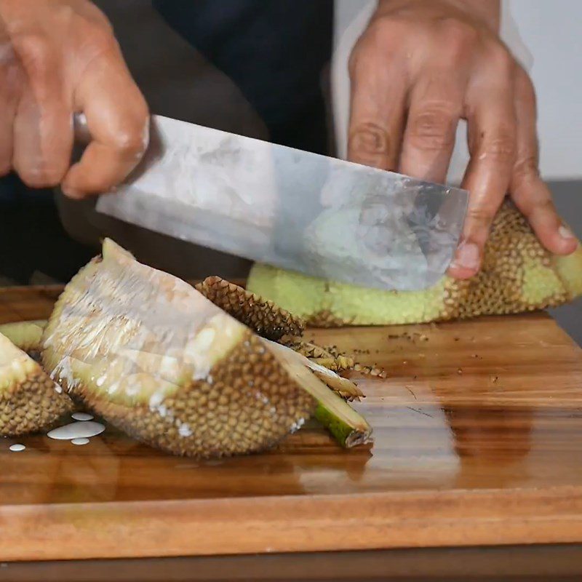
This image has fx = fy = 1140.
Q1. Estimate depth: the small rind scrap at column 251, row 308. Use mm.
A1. Its depth is about 548 millimetres.

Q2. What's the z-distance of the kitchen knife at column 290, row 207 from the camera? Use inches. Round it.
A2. About 24 inches from the camera.

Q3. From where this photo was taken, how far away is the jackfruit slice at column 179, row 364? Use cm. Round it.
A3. About 48 centimetres.

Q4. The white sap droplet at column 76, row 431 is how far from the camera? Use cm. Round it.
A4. Maybe 51 centimetres.

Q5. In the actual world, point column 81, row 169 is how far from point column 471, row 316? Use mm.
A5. Estimated: 233 millimetres.

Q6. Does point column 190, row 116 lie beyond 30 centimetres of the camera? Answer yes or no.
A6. Yes

